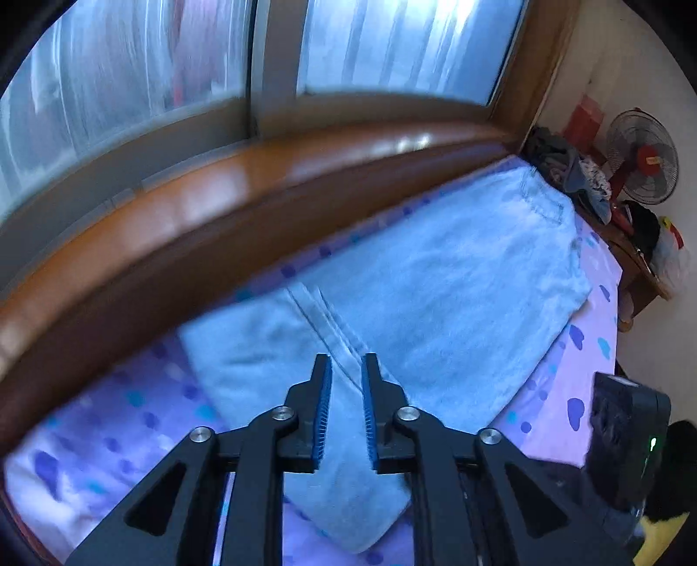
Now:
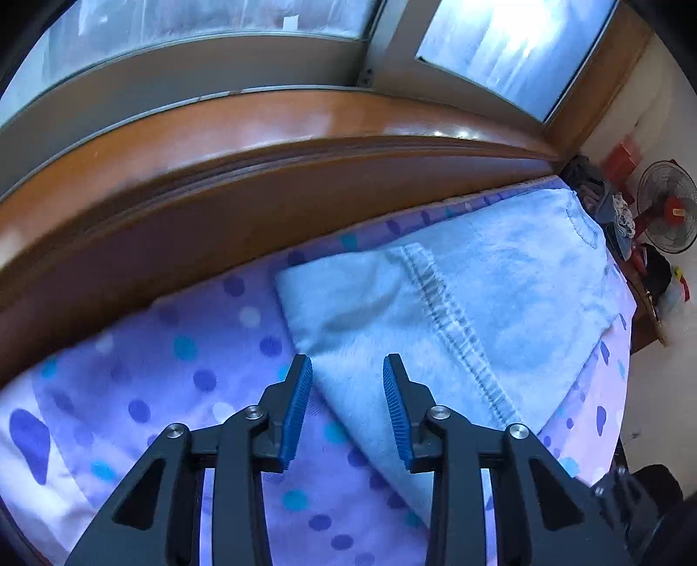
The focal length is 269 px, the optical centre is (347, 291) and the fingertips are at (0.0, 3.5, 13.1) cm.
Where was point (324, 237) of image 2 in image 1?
[225, 293]
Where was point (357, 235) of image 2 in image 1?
[252, 286]
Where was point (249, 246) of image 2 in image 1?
[165, 316]
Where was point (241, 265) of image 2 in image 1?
[159, 333]
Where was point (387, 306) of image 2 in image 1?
[278, 343]
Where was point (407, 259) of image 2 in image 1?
[291, 299]
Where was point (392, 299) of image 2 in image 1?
[281, 337]
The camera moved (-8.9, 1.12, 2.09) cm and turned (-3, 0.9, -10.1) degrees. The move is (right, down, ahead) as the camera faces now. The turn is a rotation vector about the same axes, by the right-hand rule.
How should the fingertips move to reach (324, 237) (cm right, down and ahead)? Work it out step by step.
Same point in image 1: (225, 293)
Lens distortion: too large to triangulate
Depth by eye ≈ 19.0 cm
Right of the camera = (x - centre x) * depth / focal length = (324 - 347) * 19.0 / 269 = -1.6 cm
Down from the camera = (y - centre y) * depth / focal length = (237 - 291) * 19.0 / 269 = -3.8 cm
From the fingertips = (right, down, depth) - fingertips = (-1.6, -3.8, 19.0) - (0.0, 3.5, 13.1) = (-1.6, -7.3, 5.9) cm
Between the fingers? no
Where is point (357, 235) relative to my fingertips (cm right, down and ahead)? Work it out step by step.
Same point in image 1: (252, 286)
Lens distortion: small
Corrected for the turn = (252, 286) rotated by (3, -0.9, 10.1) degrees = (250, 255)
Disparity in x = 250 - 357 = -107 px
Pixels from centre = 250 - 347 = -97 px
Depth = (focal length * move right - pixels from centre * move ahead) / disparity = (269 * (-8.9) - (-97) * 2.09) / (-107) = (-2394.1 - (-202.73)) / (-107) = -2191.37 / (-107) = 20.5 cm
Right of the camera = (x - centre x) * depth / focal length = (357 - 347) * 20.5 / 269 = 0.8 cm
Down from the camera = (y - centre y) * depth / focal length = (235 - 291) * 20.5 / 269 = -4.3 cm
From the fingertips = (right, down, depth) - fingertips = (0.8, -4.3, 20.5) - (0.0, 3.5, 13.1) = (0.8, -7.8, 7.4) cm
Between the fingers? no
